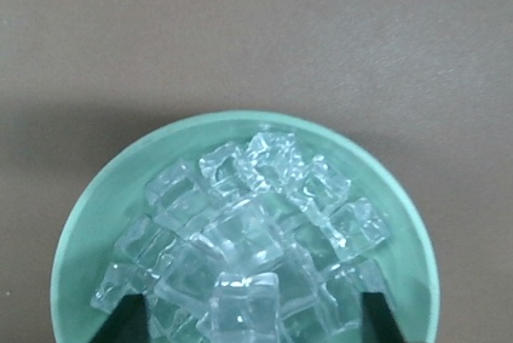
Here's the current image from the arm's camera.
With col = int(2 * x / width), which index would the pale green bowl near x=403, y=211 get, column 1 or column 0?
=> column 1
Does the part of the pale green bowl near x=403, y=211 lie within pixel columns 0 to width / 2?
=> no
